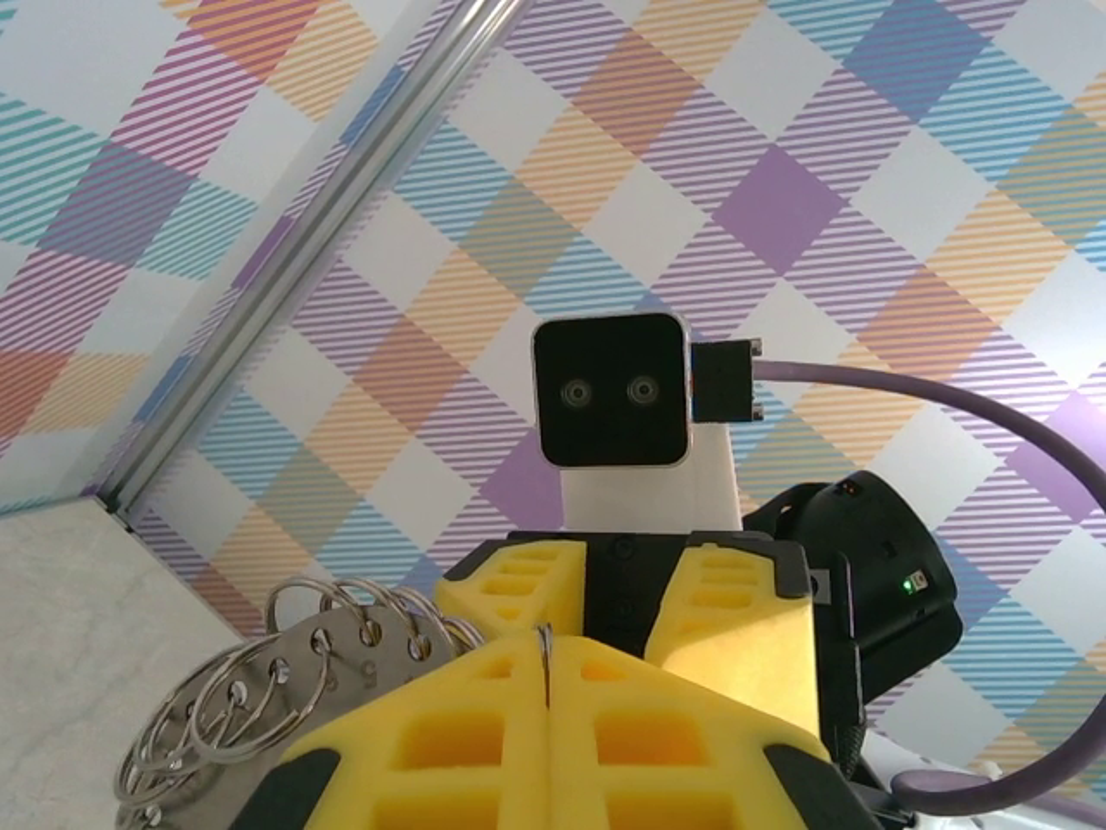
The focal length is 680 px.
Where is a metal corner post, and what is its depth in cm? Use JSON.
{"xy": [474, 30], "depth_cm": 64.7}
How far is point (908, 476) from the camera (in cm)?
63.4
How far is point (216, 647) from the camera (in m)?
0.632
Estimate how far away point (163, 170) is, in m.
0.489
